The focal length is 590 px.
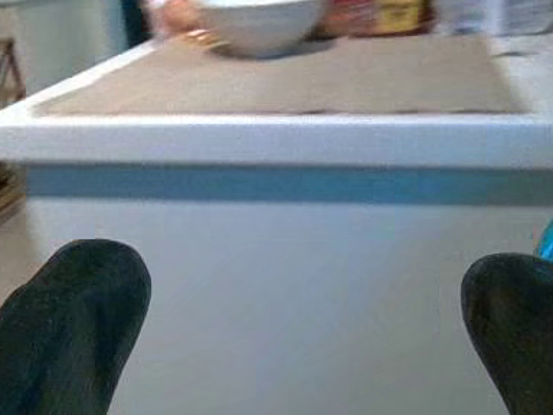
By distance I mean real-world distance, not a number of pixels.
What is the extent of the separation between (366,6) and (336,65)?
0.541ft

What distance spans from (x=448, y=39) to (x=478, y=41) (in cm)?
3.6

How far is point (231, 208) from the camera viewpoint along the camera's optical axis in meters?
0.480

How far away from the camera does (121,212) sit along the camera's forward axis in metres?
0.504

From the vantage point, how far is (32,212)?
0.524m

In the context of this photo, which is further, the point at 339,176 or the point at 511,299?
the point at 339,176

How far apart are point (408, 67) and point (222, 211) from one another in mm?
236

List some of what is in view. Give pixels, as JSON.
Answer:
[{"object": "white bowl", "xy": [259, 18]}]

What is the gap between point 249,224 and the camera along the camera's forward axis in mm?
483

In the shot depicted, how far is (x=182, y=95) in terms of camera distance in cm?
52.1

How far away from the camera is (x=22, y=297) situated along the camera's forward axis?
0.076 metres

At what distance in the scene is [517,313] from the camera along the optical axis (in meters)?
0.088

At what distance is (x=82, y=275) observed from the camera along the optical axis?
3.24 inches

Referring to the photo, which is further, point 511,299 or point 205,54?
point 205,54

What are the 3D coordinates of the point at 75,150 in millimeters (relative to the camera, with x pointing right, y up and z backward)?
(-163, 46, -472)

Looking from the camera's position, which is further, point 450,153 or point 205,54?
point 205,54

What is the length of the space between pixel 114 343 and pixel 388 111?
0.379 meters

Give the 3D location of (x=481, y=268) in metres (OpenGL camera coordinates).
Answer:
(0.034, -0.010, -0.099)
